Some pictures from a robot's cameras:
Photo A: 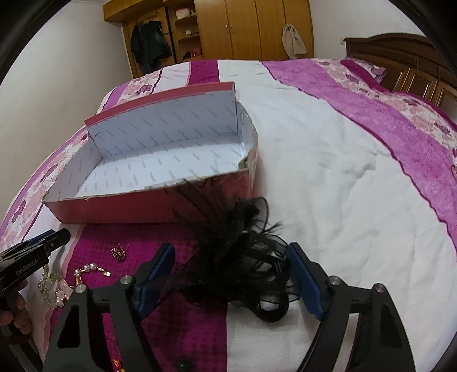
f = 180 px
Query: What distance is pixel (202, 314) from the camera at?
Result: 8.7 cm
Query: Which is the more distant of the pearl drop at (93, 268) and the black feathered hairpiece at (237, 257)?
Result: the pearl drop
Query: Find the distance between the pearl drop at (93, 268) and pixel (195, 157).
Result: 17.6 cm
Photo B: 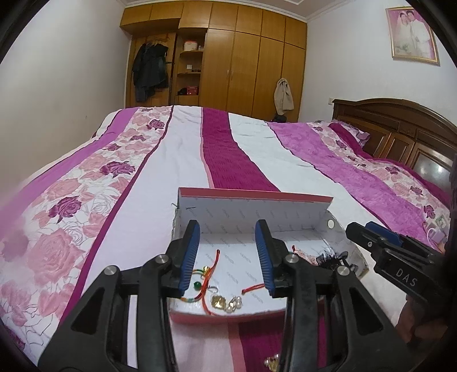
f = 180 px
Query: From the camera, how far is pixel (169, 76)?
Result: 242.2 cm
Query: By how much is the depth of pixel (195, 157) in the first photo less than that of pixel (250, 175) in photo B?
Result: 29.7 cm
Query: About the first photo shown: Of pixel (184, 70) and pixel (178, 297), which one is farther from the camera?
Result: pixel (184, 70)
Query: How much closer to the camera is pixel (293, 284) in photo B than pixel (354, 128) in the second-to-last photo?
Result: 19.5 cm
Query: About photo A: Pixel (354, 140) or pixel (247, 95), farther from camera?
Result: pixel (247, 95)
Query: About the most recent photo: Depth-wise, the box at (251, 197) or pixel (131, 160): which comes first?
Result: the box at (251, 197)
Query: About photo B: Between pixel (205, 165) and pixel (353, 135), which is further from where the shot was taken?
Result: pixel (353, 135)
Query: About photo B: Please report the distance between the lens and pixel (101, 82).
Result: 167.1 cm
